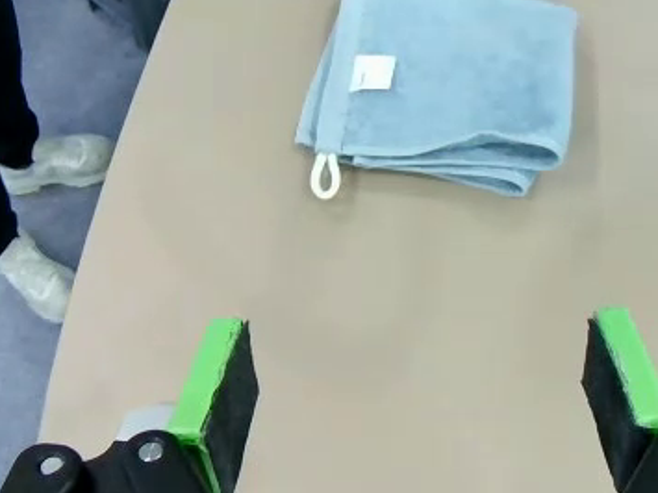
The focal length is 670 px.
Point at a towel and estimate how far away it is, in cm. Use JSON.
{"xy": [443, 80], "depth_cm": 51.0}
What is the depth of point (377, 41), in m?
0.52
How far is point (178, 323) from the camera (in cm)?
42.3
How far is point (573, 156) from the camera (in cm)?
49.4
